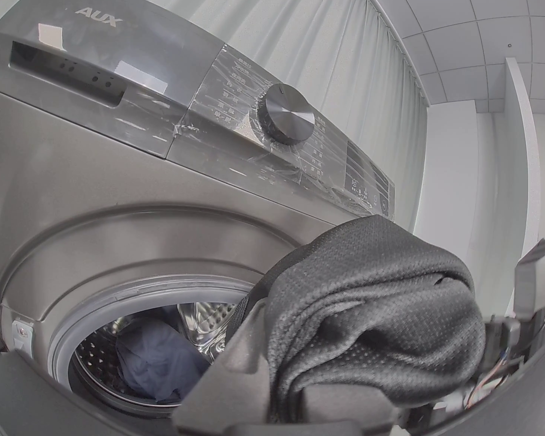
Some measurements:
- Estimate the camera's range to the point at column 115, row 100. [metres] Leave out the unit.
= 0.098
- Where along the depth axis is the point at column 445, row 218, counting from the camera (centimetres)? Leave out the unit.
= 180.2
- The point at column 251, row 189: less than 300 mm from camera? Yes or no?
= Yes
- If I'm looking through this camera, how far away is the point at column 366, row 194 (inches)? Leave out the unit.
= 10.5
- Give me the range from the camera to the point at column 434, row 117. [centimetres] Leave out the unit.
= 207.2
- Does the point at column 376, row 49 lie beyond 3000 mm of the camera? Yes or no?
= No
